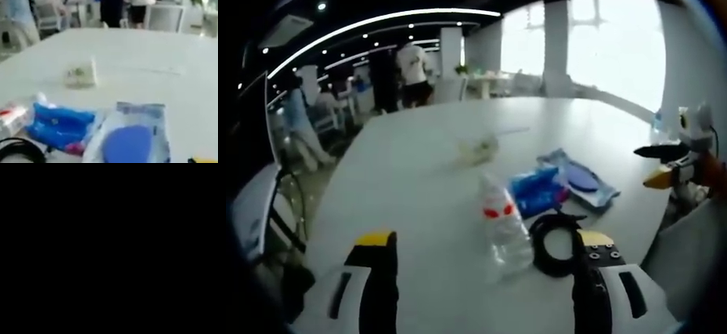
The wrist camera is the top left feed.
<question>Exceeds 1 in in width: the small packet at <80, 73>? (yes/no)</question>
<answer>Yes</answer>
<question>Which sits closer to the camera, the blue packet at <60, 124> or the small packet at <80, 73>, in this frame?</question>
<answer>blue packet</answer>
